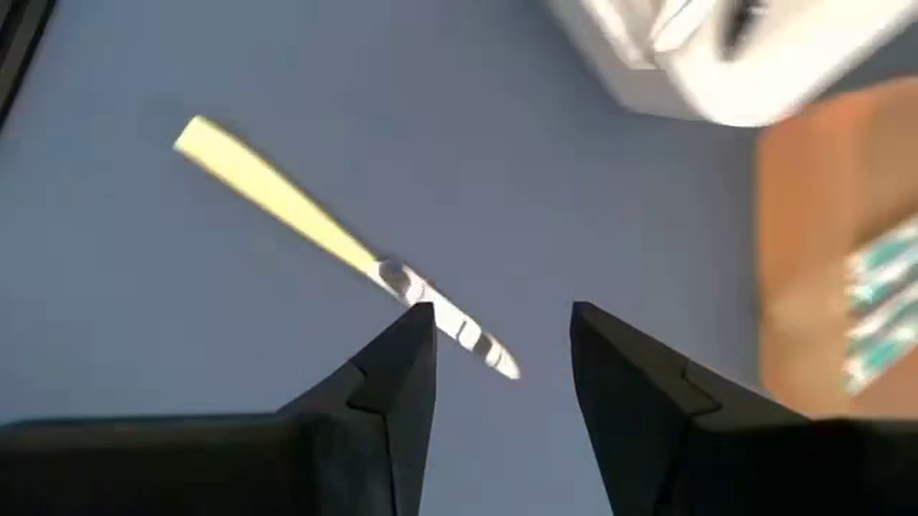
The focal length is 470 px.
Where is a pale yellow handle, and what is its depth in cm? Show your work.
Position in the image: (208, 145)
Edge pixels: (185, 129), (374, 258)
Span in pixels = √((374 - 185)² + (258 - 129)²) = 229 px
Actual span ≈ 11.3 cm
Depth = focal length · actual span / span in pixels = 470 · 11.3 / 229 = 23.2 cm
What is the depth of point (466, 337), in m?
0.263
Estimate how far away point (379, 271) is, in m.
0.251
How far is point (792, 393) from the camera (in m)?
0.243
